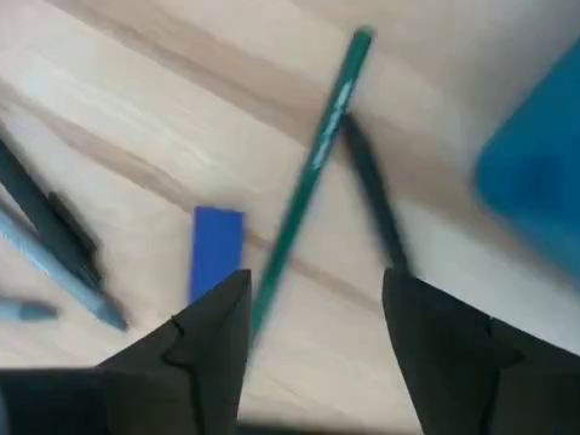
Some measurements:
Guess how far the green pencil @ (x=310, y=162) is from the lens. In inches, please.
6.3 in.
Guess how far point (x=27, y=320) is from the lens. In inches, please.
6.5 in.
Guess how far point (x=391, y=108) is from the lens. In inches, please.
6.2 in.
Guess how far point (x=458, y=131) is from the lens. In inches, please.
6.3 in.
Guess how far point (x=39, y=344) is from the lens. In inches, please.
6.6 in.
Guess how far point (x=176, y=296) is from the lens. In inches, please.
6.5 in.
